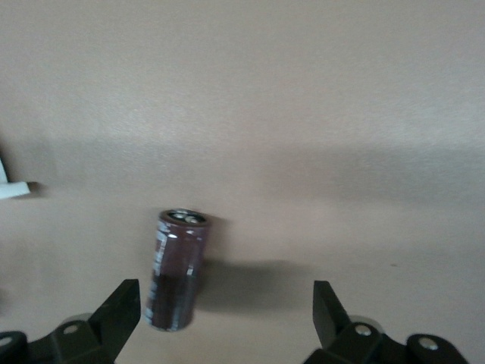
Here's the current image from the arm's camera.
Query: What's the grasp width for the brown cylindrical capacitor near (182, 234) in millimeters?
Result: 25
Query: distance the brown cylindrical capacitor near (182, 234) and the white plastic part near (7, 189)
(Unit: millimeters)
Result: 111
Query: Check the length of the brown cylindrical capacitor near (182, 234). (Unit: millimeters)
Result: 66
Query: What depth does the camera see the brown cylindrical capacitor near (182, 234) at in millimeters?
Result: 153
